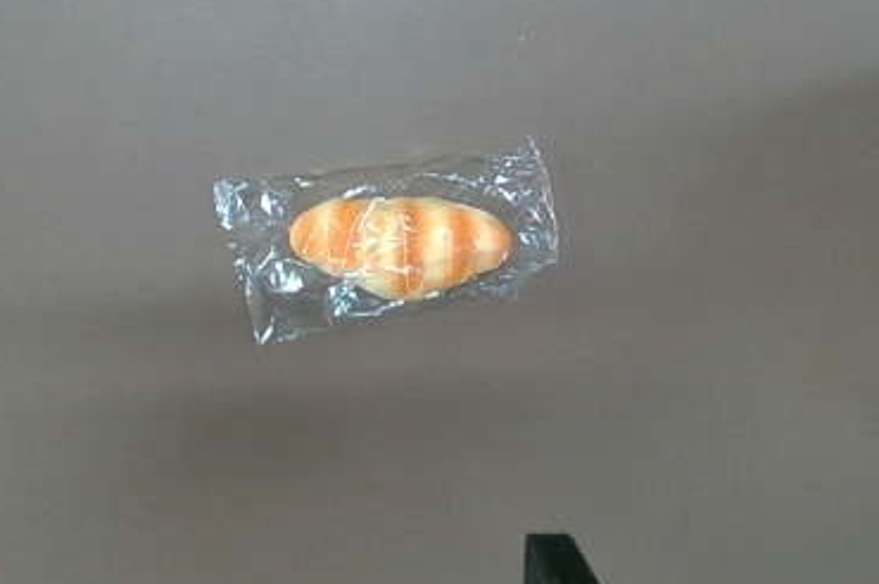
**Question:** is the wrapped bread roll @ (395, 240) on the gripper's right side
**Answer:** yes

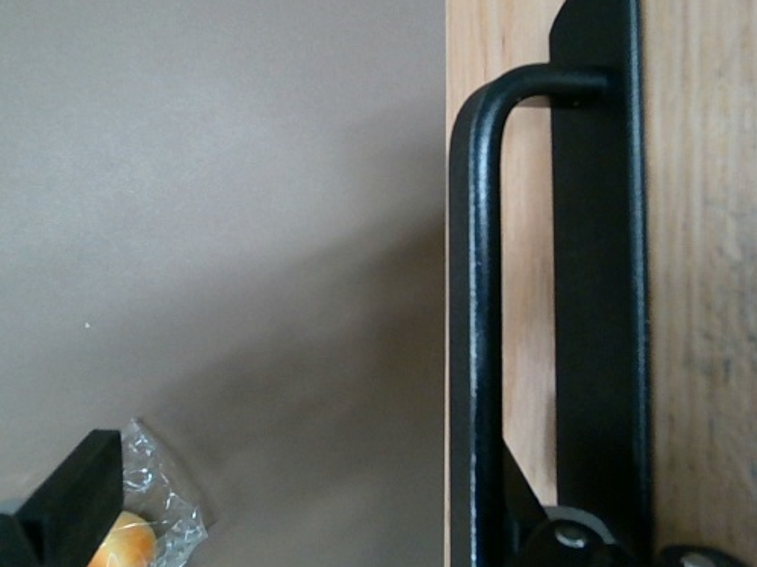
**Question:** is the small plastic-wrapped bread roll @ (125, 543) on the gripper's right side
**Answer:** no

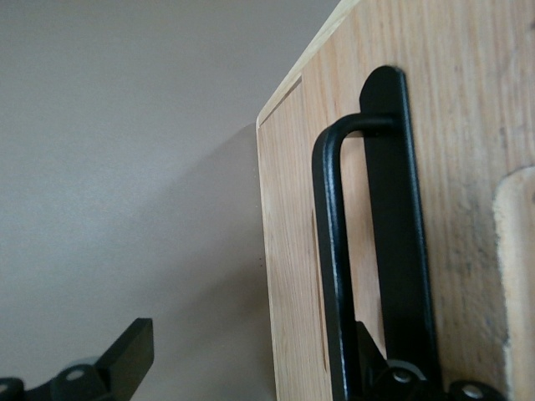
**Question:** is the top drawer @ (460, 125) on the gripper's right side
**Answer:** yes

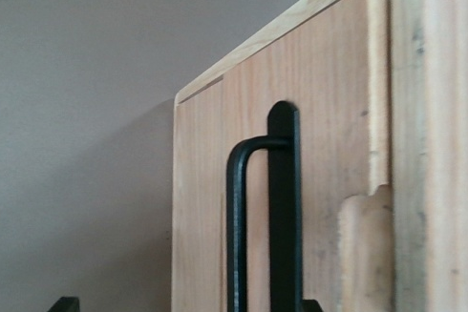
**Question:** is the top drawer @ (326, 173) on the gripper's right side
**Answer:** yes

